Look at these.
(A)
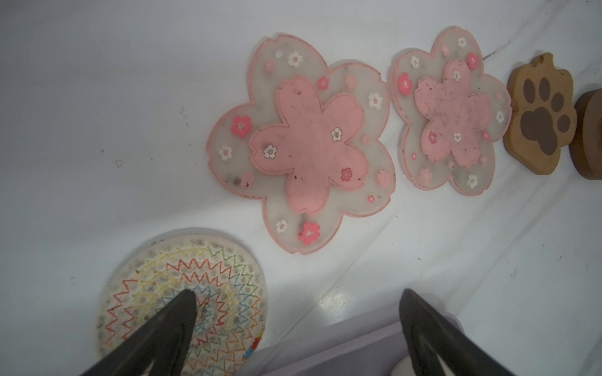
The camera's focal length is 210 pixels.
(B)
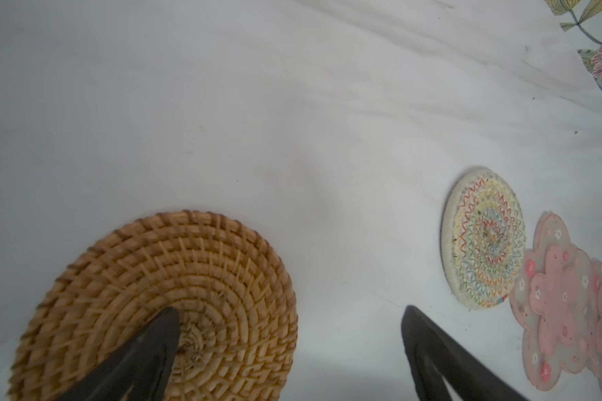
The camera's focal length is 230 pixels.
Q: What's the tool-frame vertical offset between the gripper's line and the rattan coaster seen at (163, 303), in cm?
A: up: 0.5 centimeters
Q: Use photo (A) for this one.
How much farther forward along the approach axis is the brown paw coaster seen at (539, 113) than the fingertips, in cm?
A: 18.2 centimeters
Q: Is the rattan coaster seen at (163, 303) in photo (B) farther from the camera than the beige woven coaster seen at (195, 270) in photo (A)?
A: no
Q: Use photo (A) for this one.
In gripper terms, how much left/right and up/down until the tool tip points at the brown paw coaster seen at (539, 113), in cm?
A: right: 27.7 centimeters / up: 4.6 centimeters
